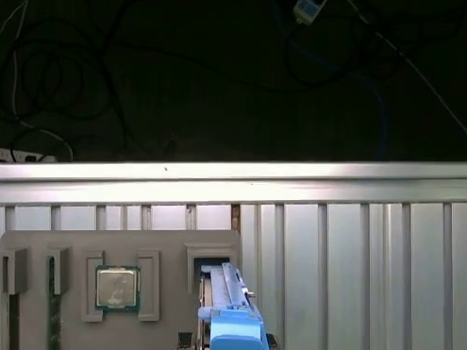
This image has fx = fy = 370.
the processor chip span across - 36 mm
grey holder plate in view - yes
